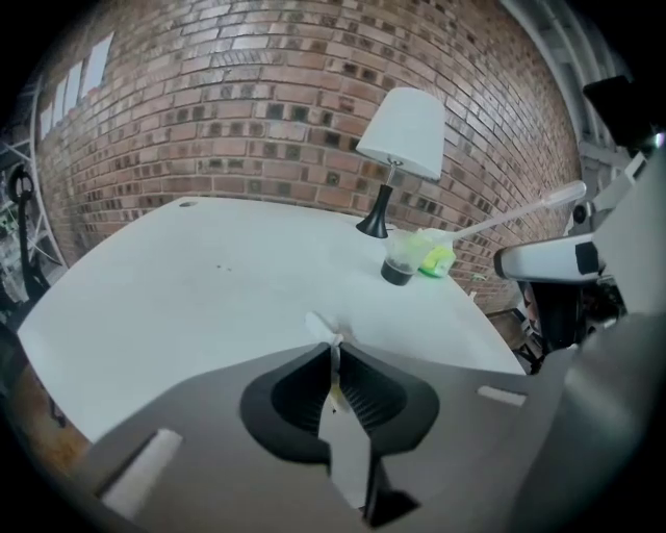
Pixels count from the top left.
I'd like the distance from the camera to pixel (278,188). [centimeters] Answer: 47.4 cm.
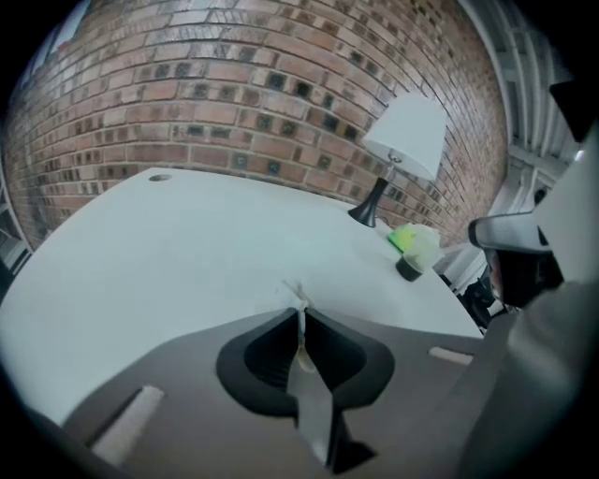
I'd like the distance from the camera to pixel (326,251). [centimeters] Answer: 21.5 cm.
